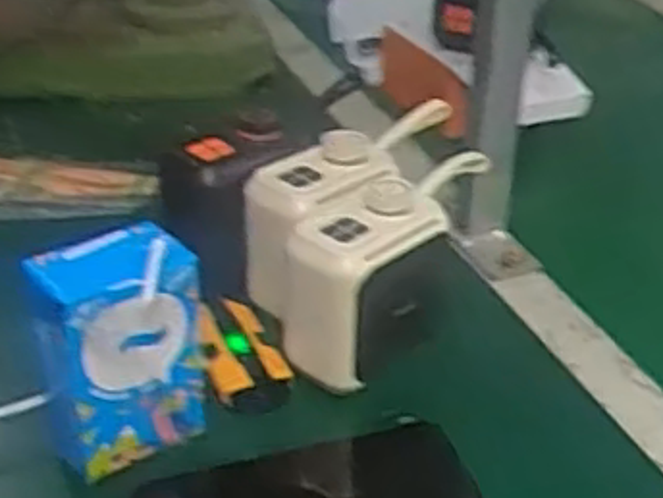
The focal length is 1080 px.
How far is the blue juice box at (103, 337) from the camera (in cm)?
51.3
